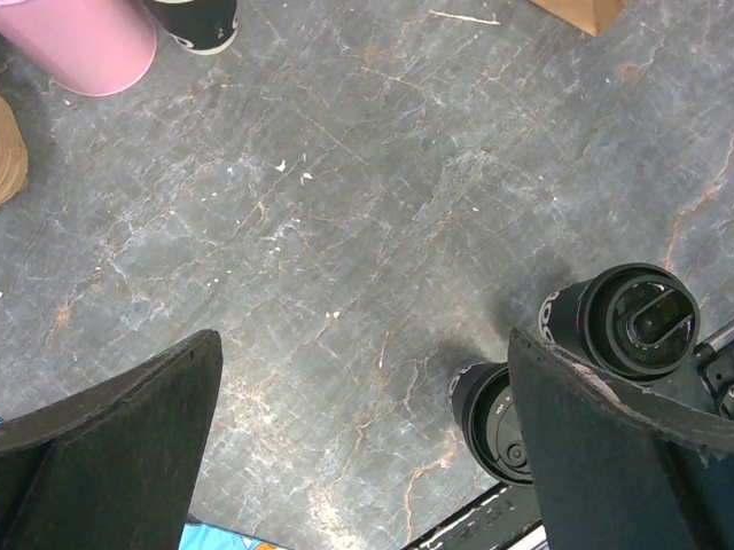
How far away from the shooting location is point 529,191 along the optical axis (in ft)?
1.55

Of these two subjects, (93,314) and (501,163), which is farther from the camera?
(501,163)

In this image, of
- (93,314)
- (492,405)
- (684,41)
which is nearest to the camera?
(492,405)

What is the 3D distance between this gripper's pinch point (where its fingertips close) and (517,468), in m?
0.24

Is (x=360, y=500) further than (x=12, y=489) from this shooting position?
Yes

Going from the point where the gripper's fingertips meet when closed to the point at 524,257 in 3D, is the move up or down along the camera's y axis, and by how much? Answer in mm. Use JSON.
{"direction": "up", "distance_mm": 36}

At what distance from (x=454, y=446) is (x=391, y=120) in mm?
307

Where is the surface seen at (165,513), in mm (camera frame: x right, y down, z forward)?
(-44, 52, 107)

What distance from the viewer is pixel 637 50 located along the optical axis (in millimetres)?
494

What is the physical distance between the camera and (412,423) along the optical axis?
44.8cm

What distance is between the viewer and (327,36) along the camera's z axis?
0.47 meters

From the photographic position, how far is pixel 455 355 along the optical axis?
0.46 metres

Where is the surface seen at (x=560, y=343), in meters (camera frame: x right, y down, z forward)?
(0.161, 0.057, 0.411)

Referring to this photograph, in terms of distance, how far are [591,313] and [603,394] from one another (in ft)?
0.94

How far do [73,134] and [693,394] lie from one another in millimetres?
625

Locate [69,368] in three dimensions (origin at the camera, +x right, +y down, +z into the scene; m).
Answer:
(-0.257, 0.081, 0.427)

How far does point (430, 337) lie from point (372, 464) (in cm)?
12.5

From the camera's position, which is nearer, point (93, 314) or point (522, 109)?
point (93, 314)

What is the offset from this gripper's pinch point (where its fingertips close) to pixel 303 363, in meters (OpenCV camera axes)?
(-0.055, 0.060, 0.294)

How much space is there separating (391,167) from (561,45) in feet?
0.70

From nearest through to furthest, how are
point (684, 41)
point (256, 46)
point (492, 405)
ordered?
point (492, 405) < point (256, 46) < point (684, 41)

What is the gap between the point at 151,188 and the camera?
443 mm

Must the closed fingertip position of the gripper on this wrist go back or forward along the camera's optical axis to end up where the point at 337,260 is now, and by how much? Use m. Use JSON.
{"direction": "forward", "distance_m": 0.304}

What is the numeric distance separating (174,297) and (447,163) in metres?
0.28

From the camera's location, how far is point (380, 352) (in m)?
0.45

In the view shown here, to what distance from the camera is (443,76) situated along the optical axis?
1.555 feet

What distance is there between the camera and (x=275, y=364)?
0.44 m
